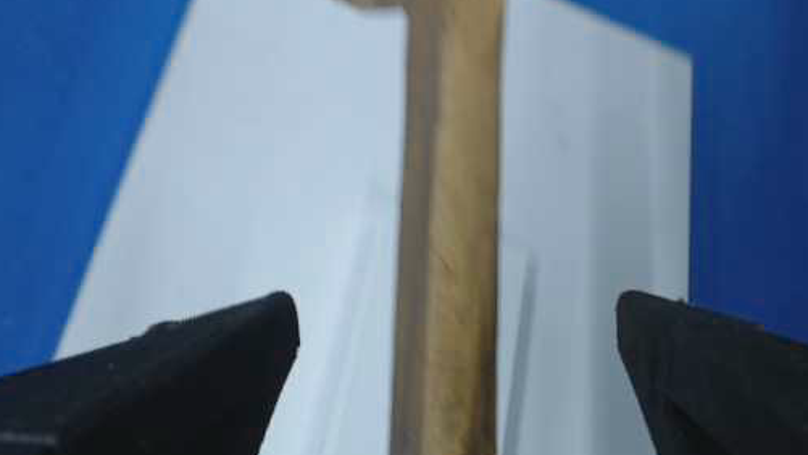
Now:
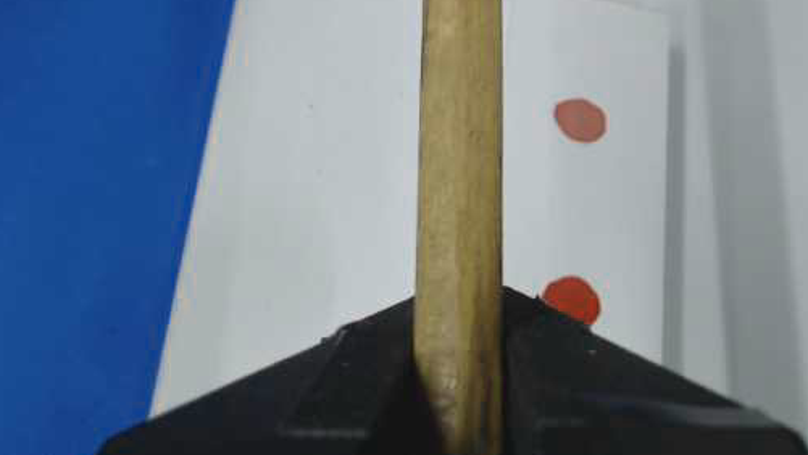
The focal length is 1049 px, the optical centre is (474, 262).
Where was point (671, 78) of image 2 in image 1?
[526, 302]
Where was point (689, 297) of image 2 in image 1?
out of view
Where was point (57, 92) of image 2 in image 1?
out of view
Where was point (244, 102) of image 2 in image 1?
[120, 271]
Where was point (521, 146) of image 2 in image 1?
[383, 352]
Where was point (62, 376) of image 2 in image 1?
out of view
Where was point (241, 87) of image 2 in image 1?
[119, 256]
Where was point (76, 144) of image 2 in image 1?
out of view
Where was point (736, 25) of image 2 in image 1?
[588, 260]
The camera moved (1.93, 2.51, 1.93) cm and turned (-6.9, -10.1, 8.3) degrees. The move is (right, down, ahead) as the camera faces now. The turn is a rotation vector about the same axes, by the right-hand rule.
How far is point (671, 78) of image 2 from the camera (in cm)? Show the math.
Same point in image 1: (526, 302)
Lens distortion: small
Corrected for the turn = (526, 302) rotated by (6.9, 10.1, -8.3) degrees = (711, 153)
Parallax in y = 153 - 78 = 75 px
Pixels from centre = 153 - 262 = -109 px
Depth = (focal length * move down - pixels from centre * move ahead) / parallax = (1049 * 2.51 - (-109) * 1.93) / 75 = (2632.99 - (-210.37)) / 75 = 2843.36 / 75 = 37.9 cm
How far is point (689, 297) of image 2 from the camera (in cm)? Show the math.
Same point in image 1: out of view, so can't triangulate
Depth by eye ~ 34.8 cm
